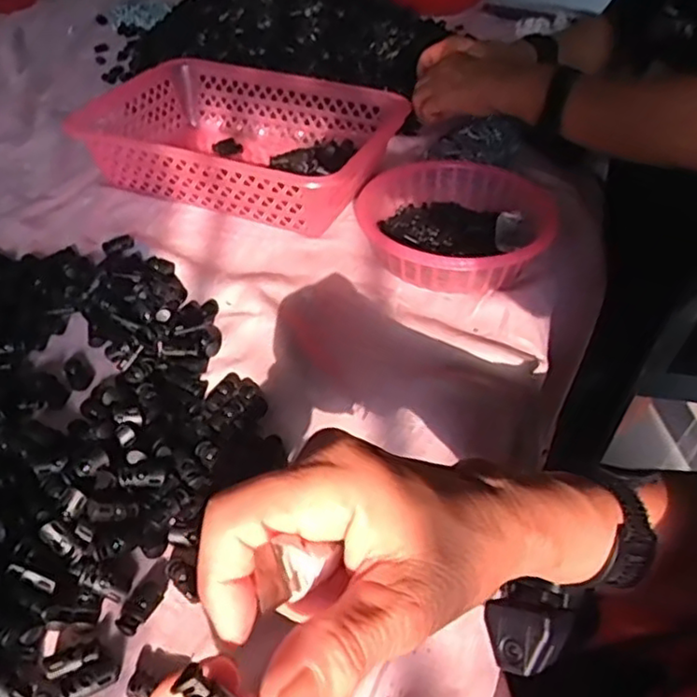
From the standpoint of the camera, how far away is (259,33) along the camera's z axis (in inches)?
32.70

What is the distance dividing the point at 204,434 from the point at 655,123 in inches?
18.73

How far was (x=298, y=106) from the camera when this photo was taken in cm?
71.2

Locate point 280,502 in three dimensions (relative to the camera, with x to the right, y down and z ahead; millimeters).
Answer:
(-22, 50, 211)

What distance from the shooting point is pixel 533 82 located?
0.677 meters

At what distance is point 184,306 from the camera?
0.527 meters

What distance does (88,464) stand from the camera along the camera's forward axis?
384 millimetres

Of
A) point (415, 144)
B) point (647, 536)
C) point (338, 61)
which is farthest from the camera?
point (338, 61)

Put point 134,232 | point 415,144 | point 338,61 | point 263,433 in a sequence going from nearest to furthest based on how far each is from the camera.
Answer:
1. point 263,433
2. point 134,232
3. point 415,144
4. point 338,61

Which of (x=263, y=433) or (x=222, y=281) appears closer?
(x=263, y=433)

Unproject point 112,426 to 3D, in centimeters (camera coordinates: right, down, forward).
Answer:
(-15.1, 5.0, 41.3)

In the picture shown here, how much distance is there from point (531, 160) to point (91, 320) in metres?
0.501

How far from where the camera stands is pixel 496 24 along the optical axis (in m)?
1.041

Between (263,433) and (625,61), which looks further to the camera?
(625,61)

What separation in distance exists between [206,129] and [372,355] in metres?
0.424

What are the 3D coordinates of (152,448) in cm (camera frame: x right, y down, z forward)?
(-12.1, 6.2, 39.8)

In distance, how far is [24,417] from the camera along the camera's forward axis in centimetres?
44.4

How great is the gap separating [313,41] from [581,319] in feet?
1.705

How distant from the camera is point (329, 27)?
33.79 inches

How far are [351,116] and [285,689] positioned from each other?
0.623 metres

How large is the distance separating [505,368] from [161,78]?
519 mm

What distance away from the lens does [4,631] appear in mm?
313

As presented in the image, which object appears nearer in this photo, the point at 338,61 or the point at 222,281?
the point at 222,281
